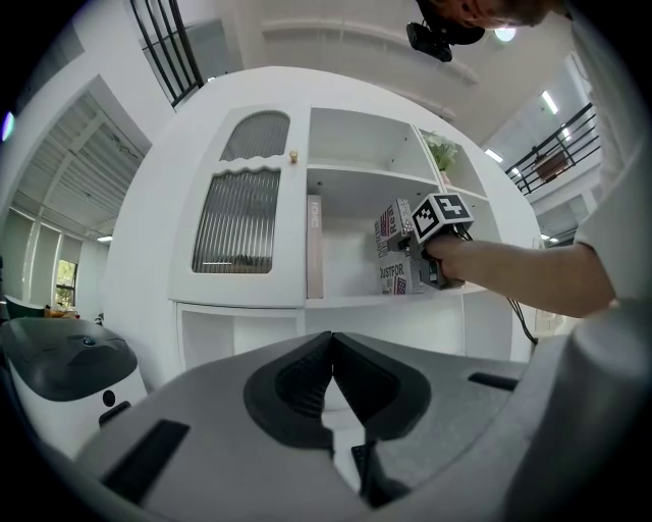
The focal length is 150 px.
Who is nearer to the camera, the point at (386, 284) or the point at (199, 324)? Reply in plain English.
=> Of the point at (386, 284) and the point at (199, 324), the one in front from the camera's view is the point at (199, 324).
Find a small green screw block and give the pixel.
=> I don't see any small green screw block in this image.
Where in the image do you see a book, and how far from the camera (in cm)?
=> (395, 275), 40.0 centimetres
